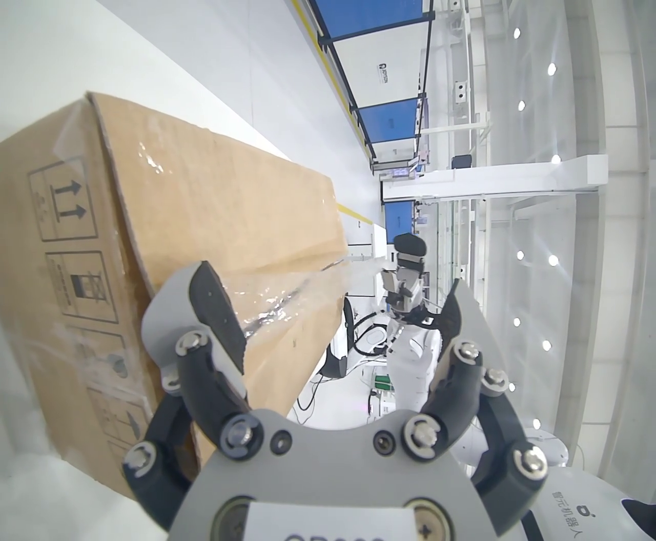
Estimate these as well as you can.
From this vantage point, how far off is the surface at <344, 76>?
around 291 centimeters

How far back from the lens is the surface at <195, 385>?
around 7 centimeters

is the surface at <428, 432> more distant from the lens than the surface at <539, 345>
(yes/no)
no

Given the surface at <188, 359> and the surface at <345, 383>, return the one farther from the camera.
the surface at <345, 383>

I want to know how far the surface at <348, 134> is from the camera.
around 352 centimeters

